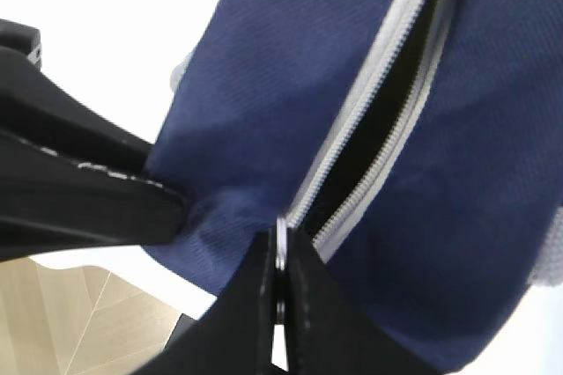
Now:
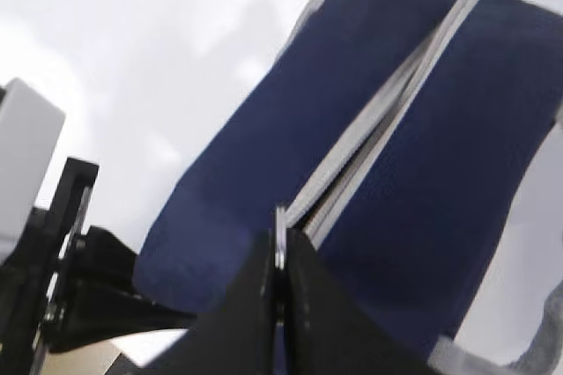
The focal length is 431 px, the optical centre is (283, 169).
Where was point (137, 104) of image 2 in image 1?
[127, 50]
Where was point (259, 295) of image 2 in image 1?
on the gripper
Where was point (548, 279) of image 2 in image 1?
out of view
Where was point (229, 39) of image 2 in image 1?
out of view
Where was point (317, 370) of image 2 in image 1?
on the gripper
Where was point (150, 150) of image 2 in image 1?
[150, 95]
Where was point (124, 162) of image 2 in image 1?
[127, 113]
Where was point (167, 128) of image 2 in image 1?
[163, 68]
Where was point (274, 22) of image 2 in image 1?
out of view
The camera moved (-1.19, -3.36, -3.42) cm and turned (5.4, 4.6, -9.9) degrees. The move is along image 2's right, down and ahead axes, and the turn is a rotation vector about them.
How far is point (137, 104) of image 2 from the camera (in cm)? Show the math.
In image 1: (127, 50)
Lens distortion: small
With the camera's turn undone = (127, 50) rotated by (-5.4, -4.6, 9.9) degrees = (111, 62)
Parallax in y = 62 - 104 = -42 px
Pixels from centre = 62 - 169 = -107 px
Depth = (focal length * move down - pixels from centre * move ahead) / parallax = (431 * (-3.36) - (-107) * (-3.42)) / (-42) = (-1448.16 - 365.94) / (-42) = -1814.1 / (-42) = 43.2 cm
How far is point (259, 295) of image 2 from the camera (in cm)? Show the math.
In image 1: it moves with the camera, so can't triangulate
Estimated depth: about 8.5 cm
